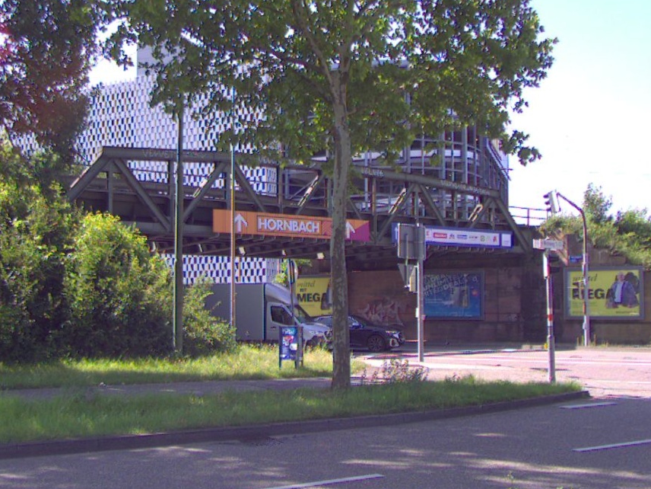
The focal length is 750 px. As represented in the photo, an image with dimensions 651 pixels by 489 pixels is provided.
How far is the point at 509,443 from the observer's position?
30.4 feet

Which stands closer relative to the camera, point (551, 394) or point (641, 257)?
point (551, 394)

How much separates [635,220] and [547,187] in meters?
18.5

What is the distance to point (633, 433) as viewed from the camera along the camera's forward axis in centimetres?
1021

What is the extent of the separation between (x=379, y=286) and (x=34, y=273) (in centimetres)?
2953

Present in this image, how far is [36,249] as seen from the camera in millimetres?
21860

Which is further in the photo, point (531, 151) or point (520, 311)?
point (520, 311)

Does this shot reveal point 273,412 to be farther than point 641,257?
No

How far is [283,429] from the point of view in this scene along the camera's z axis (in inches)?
409

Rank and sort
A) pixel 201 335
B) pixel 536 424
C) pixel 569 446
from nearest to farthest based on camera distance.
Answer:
pixel 569 446
pixel 536 424
pixel 201 335

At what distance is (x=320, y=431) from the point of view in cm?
1026

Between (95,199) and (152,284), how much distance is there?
8966mm

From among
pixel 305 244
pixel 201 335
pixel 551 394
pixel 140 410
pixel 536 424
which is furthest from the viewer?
pixel 305 244

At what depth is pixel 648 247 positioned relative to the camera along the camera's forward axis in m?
45.7

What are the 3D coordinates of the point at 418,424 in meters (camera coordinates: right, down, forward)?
(1.30, 2.48, 10.92)

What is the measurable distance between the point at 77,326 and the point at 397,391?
11.6 metres

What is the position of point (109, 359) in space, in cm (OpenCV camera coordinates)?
(-572, 292, 1919)

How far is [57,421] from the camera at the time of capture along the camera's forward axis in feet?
30.1

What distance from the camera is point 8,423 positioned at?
8.84 m

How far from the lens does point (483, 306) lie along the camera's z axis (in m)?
46.6

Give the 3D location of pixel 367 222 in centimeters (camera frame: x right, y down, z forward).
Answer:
(207, -111, 4015)

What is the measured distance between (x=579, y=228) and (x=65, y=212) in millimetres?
24467

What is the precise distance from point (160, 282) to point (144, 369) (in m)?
8.71
